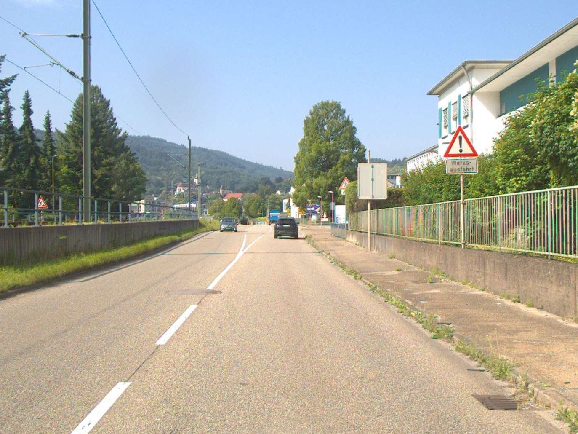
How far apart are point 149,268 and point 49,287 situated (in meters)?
6.14

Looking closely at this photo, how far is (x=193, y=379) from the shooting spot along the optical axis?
21.5ft

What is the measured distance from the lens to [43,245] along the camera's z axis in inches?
787

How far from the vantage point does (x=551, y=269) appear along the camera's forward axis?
34.8 feet

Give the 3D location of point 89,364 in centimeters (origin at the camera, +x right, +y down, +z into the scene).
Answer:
(-213, 150, 726)

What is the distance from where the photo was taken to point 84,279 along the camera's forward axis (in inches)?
685

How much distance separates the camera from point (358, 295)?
564 inches

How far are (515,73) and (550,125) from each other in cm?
1657

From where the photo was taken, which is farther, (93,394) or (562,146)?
(562,146)

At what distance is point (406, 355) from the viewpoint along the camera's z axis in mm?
7999

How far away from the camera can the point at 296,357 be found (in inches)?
305

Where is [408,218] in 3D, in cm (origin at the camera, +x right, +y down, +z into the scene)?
(409, 6, 2327)

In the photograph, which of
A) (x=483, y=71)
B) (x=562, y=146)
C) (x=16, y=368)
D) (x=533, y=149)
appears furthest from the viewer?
(x=483, y=71)

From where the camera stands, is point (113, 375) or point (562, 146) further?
point (562, 146)

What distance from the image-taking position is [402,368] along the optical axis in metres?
7.28

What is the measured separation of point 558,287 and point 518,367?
396 centimetres

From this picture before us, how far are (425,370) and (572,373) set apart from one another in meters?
1.42

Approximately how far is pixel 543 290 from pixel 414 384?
536 centimetres

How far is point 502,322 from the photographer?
32.2 feet

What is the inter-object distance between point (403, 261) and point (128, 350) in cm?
1616

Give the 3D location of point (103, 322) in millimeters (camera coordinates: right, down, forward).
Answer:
(-2788, 1519, 10250)

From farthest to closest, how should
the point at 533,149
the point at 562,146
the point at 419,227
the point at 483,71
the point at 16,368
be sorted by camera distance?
the point at 483,71 → the point at 419,227 → the point at 533,149 → the point at 562,146 → the point at 16,368

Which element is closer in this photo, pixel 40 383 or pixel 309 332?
pixel 40 383
